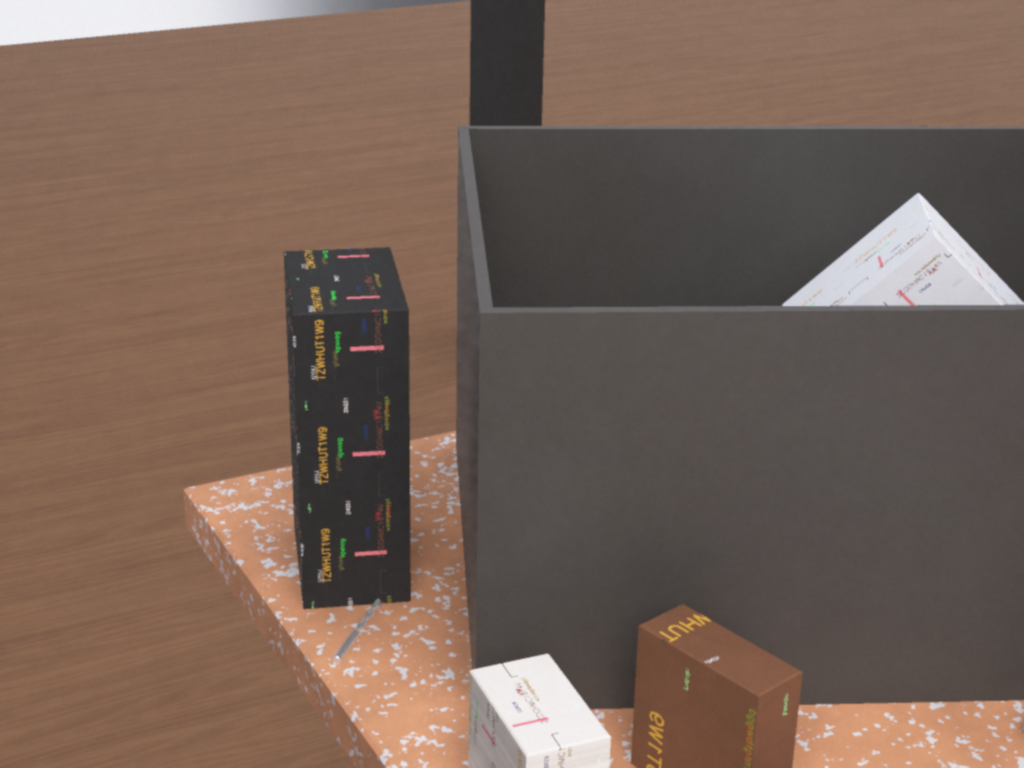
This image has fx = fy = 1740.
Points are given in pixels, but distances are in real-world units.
[request] How far from point (444, 292) is point (673, 494)?
[reply] Roughly 253.9 centimetres
[request] Determine whether point (357, 625) or point (444, 292) is closer to the camera.
[reply] Point (357, 625)
[request] Distance from camera to the box at (349, 425): does it exceed 200 centimetres?
[reply] No
[request] From this vantage point, how far off is point (673, 494)?
[reply] Roughly 84.0 centimetres
[request] If I'm looking through this camera, how far away is point (451, 183)?
[reply] Roughly 396.8 centimetres
